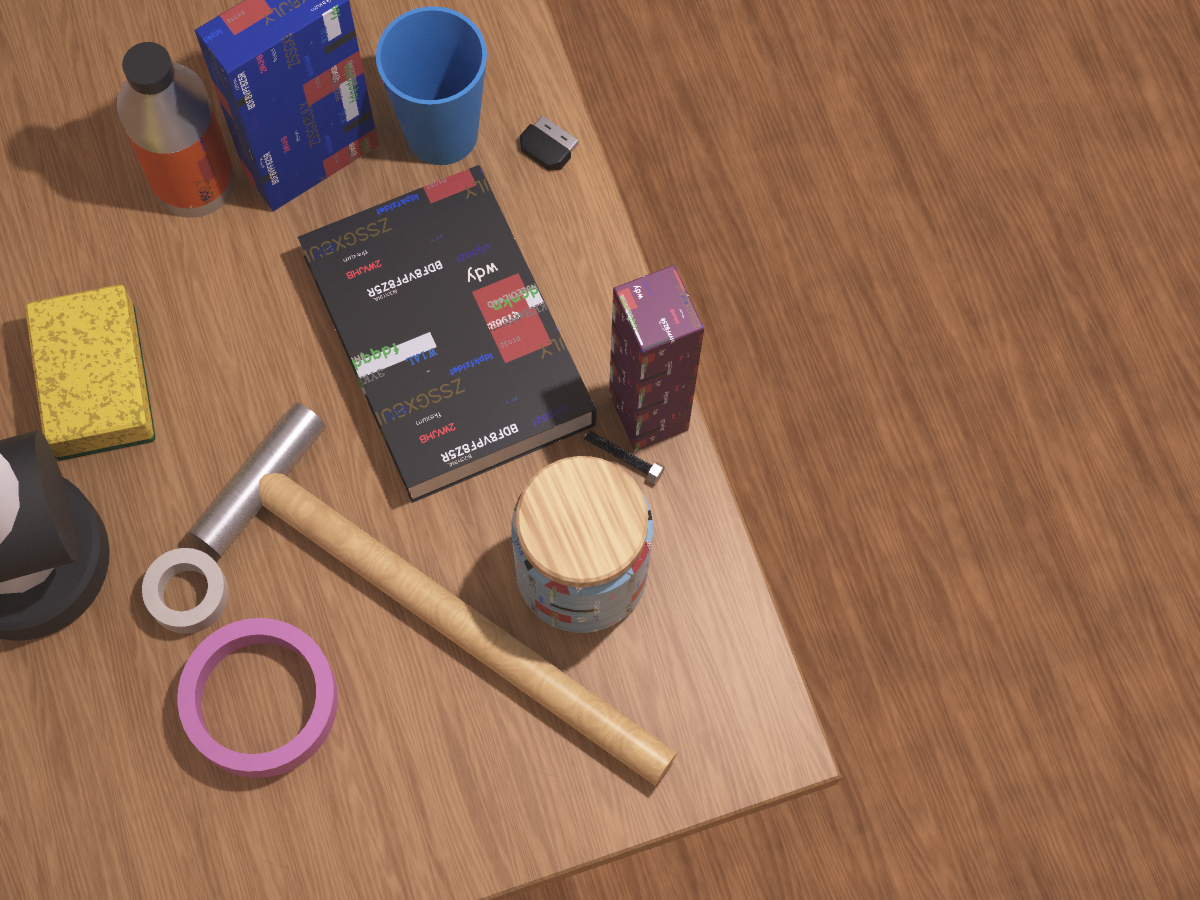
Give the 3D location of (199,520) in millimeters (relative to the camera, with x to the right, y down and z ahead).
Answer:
(-259, 46, 1289)

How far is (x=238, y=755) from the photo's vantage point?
4.059ft

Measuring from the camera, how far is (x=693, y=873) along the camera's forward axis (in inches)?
83.21

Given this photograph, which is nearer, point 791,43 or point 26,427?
point 26,427

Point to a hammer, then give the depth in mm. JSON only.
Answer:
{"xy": [413, 589], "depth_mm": 1271}

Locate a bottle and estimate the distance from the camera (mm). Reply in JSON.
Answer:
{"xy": [174, 132], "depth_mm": 1273}

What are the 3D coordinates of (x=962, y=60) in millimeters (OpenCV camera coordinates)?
(442, -475, 2432)

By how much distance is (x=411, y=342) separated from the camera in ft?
4.32

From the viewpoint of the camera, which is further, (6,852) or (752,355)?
(752,355)

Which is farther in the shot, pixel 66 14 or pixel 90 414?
pixel 66 14

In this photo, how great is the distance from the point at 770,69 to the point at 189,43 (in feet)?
3.71

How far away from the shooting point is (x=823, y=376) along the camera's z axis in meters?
2.30

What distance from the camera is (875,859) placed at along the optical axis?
2.12 metres

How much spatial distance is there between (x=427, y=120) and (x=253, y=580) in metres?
0.32

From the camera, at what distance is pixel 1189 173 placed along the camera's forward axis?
238.5 cm

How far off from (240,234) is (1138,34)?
4.750 ft

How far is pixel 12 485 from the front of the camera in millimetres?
1156

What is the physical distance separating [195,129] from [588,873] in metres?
1.09

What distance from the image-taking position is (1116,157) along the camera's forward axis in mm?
2391
